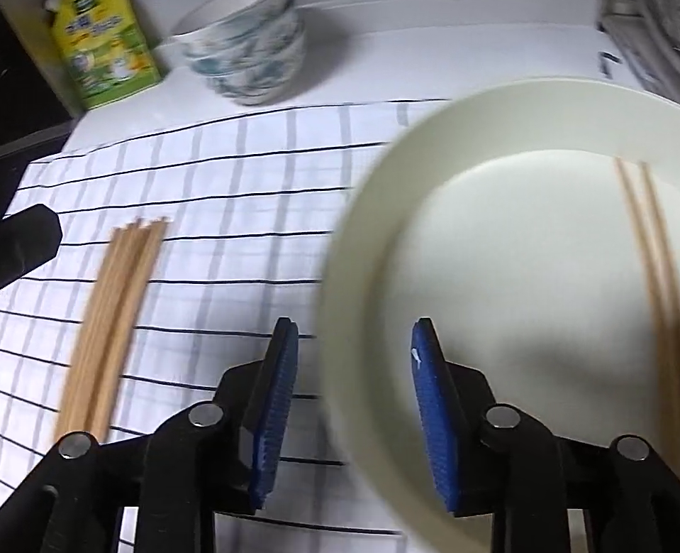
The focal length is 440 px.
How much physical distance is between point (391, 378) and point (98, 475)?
178 mm

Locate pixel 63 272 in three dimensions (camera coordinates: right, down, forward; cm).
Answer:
(-26.0, 0.3, 35.1)

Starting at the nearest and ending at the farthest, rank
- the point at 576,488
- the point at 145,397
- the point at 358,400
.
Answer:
the point at 576,488 → the point at 358,400 → the point at 145,397

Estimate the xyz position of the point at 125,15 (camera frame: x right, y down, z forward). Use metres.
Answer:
(-0.264, -0.306, 0.409)

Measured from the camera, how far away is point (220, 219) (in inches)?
13.32

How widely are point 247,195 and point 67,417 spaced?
23.2 cm

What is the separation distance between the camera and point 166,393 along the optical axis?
27.5cm

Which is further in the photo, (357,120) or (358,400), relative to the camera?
(357,120)

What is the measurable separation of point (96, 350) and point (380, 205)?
0.24 meters

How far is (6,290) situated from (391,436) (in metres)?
0.41

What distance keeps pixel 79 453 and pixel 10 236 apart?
7.8cm

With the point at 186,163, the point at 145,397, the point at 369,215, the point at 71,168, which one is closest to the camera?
the point at 369,215

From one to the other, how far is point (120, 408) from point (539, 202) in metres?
0.32

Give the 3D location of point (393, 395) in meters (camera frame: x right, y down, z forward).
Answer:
(0.027, 0.063, 0.222)

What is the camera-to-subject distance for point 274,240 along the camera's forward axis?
12.53 inches

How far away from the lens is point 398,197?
0.841 feet

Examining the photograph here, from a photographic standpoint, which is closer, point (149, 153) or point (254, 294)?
point (254, 294)

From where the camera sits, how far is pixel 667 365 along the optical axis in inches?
7.47

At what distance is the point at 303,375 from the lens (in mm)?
263

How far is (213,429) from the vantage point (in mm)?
76

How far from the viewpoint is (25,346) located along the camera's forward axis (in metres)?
0.32

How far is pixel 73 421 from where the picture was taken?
272mm

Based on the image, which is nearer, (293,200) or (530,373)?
(530,373)
